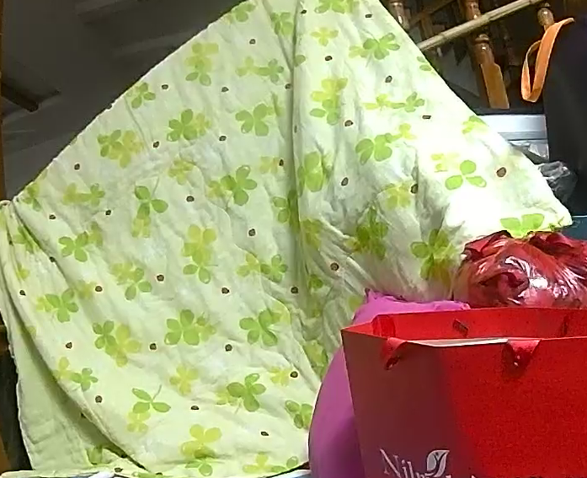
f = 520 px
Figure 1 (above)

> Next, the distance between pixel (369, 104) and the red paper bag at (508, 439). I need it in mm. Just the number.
863
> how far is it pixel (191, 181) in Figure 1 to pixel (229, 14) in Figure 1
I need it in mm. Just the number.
535
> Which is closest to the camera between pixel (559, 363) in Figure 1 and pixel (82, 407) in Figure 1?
pixel (559, 363) in Figure 1
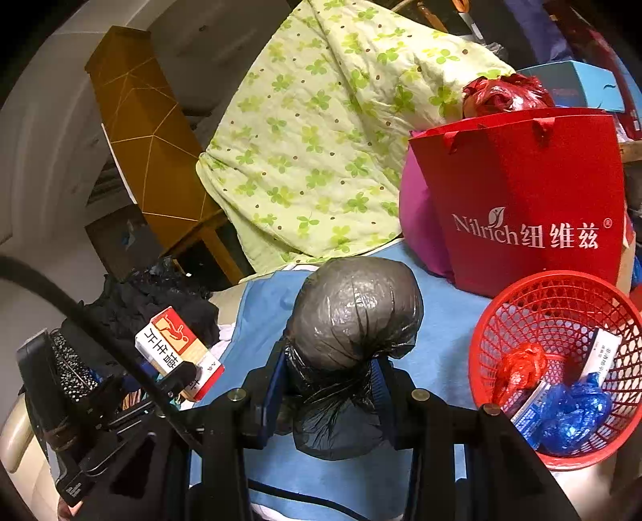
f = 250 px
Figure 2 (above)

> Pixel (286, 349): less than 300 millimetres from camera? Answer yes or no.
yes
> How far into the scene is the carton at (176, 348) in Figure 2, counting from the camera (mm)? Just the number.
186
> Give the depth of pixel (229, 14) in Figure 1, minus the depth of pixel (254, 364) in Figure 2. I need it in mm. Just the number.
815
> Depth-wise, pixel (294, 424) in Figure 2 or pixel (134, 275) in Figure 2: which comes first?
pixel (294, 424) in Figure 2
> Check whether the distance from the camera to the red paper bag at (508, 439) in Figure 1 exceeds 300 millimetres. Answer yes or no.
yes
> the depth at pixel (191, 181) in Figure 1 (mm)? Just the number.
1363
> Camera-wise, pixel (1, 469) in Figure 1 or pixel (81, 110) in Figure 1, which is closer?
pixel (1, 469) in Figure 1
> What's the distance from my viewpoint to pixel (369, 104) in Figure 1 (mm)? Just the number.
1123
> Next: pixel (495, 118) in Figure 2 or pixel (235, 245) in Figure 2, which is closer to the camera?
pixel (495, 118) in Figure 2
